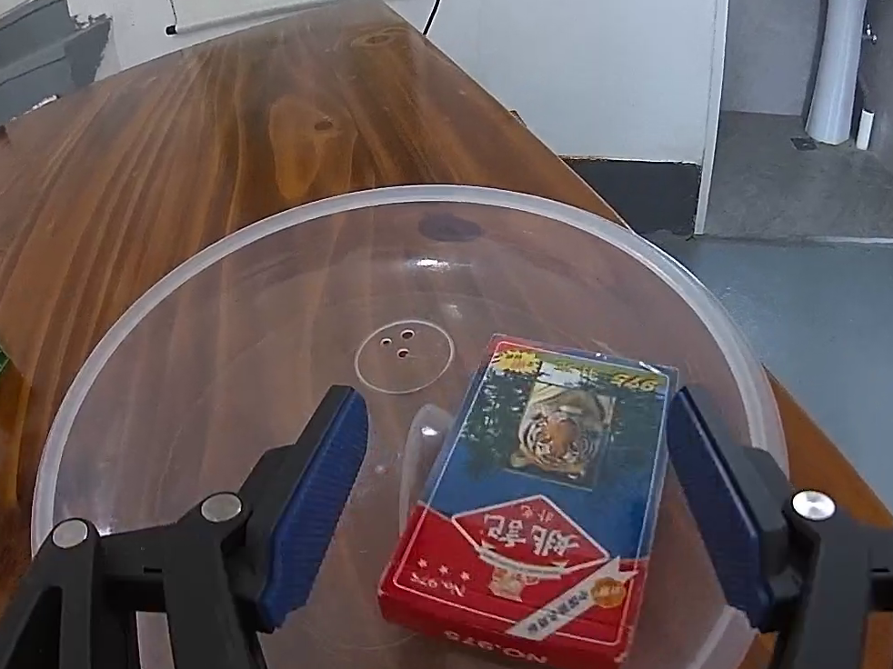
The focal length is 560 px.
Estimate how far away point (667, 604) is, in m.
0.11
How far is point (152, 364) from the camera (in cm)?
17.8
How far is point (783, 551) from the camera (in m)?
0.07
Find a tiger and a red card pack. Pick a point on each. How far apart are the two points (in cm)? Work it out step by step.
Tiger: at (564, 427), depth ~ 14.6 cm
Red card pack: at (524, 546), depth ~ 11.9 cm
Difference across the image ~ 2.5 cm
Depth difference = 14.6 - 11.9 = 2.7 cm
Distance = sqrt(difference across the image**2 + depth difference**2) = sqrt(2.5**2 + 2.7**2) = 3.7 cm
